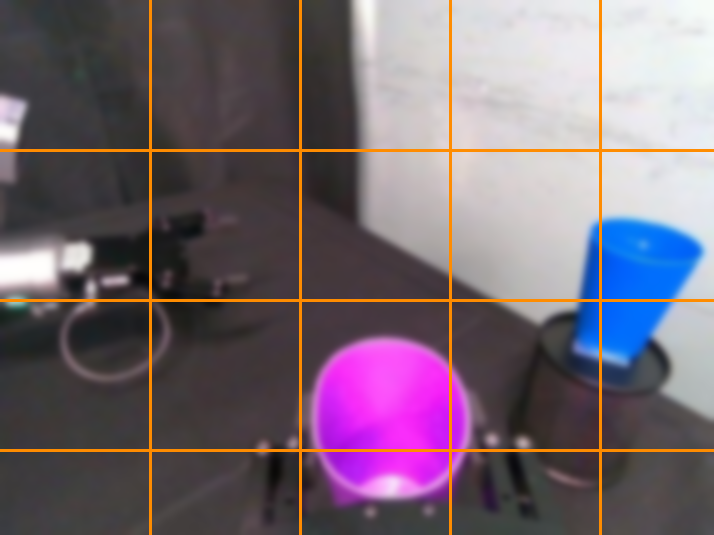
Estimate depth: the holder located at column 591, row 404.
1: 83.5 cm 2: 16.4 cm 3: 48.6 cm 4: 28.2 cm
4
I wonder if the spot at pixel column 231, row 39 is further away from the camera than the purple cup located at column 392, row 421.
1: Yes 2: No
1
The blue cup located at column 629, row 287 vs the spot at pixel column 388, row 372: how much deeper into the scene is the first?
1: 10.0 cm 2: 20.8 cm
1
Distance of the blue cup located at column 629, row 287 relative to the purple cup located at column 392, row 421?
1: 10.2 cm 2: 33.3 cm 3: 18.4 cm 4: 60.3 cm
3
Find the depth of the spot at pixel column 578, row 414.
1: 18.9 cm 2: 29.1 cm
2
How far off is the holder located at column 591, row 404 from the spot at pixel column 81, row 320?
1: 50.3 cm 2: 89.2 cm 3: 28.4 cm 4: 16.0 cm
1
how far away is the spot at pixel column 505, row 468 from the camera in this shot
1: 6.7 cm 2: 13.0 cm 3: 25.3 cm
2
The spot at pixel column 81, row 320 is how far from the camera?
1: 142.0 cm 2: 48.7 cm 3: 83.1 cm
2
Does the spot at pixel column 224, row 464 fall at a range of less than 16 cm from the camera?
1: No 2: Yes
1
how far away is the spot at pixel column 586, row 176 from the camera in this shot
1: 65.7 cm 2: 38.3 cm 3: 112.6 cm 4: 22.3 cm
1
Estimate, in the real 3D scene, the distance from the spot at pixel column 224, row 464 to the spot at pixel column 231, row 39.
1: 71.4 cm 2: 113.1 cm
1
